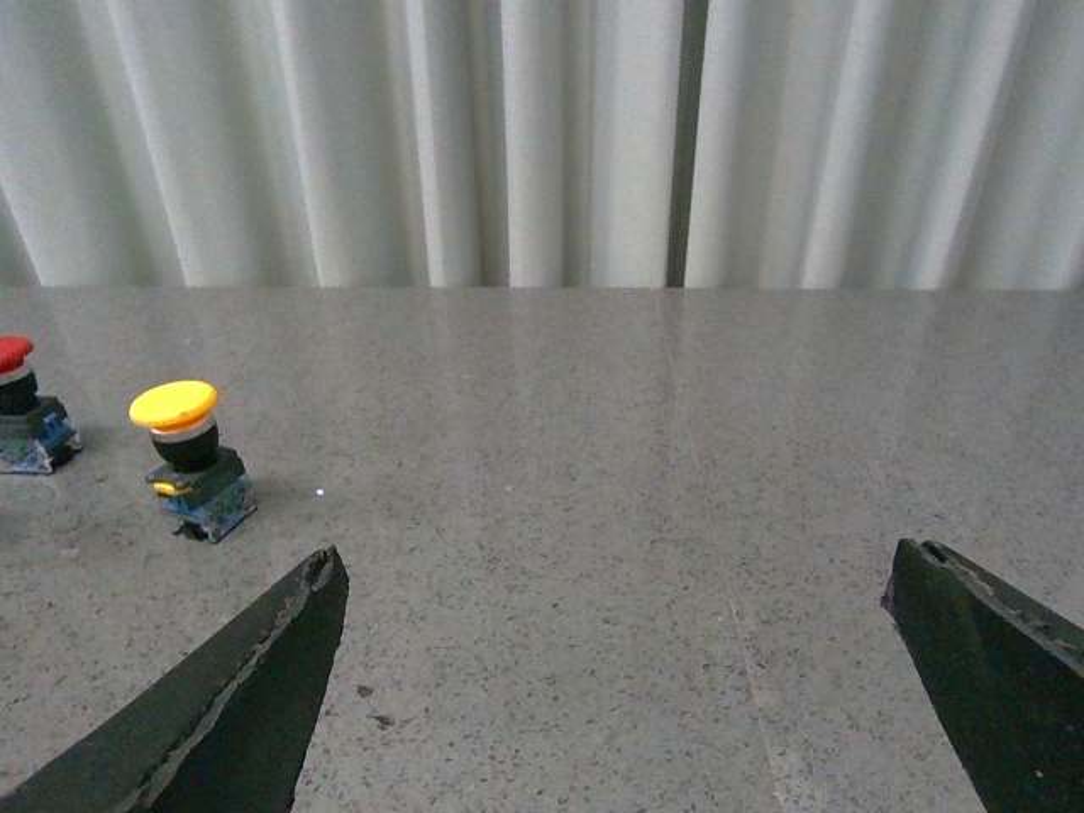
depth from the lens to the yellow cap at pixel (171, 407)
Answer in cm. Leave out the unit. 31
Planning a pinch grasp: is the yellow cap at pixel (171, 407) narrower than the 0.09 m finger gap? Yes.
